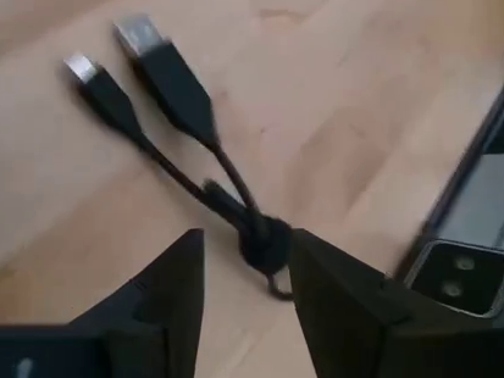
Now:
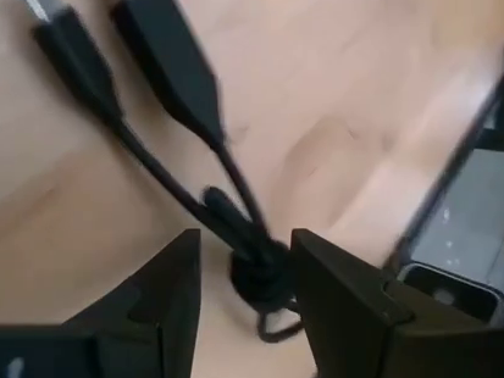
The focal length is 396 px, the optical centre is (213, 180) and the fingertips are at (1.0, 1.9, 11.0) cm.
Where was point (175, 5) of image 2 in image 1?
[178, 54]
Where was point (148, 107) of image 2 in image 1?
[164, 125]
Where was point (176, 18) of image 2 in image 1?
[180, 62]
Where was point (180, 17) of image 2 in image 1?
[183, 61]
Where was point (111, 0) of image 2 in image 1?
[131, 58]
